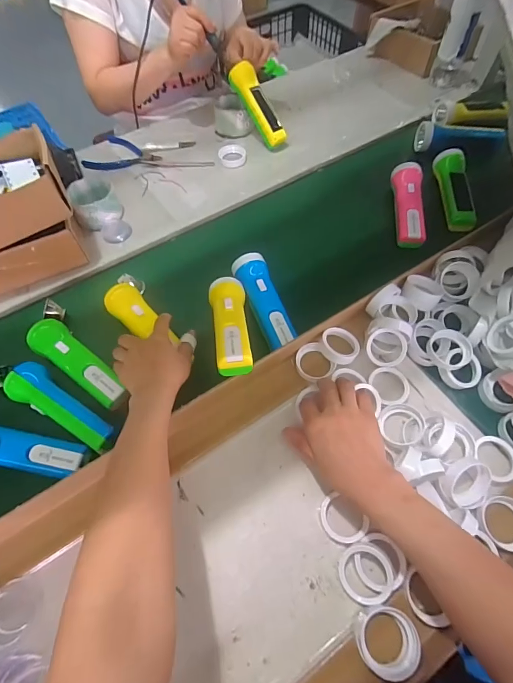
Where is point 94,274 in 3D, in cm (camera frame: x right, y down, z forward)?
(-26.6, -10.9, 59.1)

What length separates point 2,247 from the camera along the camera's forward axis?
1.726 ft

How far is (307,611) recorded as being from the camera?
36.9 centimetres

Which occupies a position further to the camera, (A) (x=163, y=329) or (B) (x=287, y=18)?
(B) (x=287, y=18)

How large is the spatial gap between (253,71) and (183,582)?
0.84 metres

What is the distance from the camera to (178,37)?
2.099 feet

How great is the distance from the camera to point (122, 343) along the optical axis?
475mm

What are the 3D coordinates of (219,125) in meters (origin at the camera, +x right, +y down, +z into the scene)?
(-0.076, -0.447, 0.743)

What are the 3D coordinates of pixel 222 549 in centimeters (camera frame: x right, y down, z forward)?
(-3.7, 23.0, 39.7)

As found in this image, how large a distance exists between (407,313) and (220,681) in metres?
0.47

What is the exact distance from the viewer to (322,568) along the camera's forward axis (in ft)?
1.27

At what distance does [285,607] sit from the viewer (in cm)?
37.2

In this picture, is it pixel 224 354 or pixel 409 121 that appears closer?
pixel 224 354

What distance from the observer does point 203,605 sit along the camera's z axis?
372mm

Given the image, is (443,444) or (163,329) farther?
(163,329)

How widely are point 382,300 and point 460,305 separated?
118 mm

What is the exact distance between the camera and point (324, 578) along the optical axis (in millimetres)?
382

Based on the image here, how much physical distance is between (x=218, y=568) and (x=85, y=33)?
0.96m

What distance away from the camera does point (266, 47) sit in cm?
69.1

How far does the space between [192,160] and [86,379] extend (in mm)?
492

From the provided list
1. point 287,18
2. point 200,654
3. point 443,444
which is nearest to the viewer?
point 200,654

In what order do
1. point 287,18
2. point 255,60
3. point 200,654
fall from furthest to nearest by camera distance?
point 287,18 > point 255,60 > point 200,654

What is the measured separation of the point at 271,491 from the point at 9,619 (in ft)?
0.95
